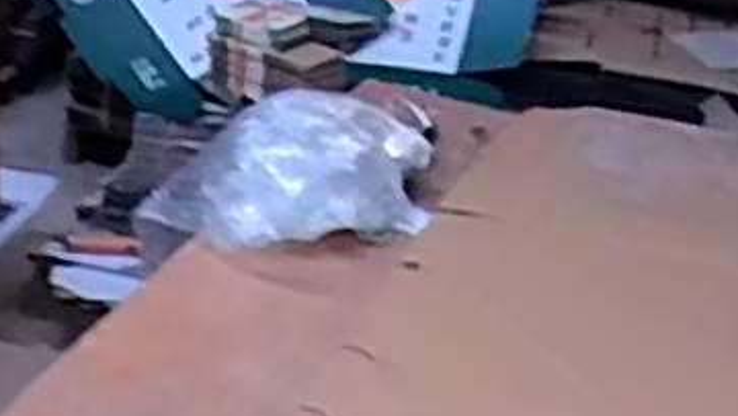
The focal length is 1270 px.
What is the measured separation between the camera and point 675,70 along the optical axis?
2684 mm

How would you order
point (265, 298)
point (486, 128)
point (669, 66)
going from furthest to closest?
point (669, 66)
point (486, 128)
point (265, 298)

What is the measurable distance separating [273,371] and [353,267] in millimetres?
196

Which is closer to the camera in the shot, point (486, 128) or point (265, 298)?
point (265, 298)

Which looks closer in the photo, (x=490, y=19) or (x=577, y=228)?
(x=577, y=228)

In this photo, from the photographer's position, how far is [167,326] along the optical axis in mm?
1246

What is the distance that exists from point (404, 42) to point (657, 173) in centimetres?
105.7

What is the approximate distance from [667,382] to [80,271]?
4.194 feet

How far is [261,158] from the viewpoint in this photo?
1.37 m

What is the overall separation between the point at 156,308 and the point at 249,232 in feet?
0.39

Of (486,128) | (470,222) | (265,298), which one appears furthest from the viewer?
(486,128)

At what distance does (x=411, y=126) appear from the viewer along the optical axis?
1.50m

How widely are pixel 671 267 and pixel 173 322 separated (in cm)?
55.8

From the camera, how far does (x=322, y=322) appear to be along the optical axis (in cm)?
130.0

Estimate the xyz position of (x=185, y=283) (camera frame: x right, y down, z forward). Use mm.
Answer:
(-190, 79, 1314)

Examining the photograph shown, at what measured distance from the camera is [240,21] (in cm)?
232.4

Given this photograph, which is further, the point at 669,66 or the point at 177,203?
the point at 669,66

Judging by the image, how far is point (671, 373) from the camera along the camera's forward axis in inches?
58.34

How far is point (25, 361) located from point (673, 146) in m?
1.19

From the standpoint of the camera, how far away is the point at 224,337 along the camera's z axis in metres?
1.24

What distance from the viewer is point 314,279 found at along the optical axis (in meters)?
1.33

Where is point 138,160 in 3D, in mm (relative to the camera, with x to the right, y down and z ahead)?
(-483, -99, 2643)

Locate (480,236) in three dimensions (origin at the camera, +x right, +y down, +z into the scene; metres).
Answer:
(0.127, 0.033, 1.464)
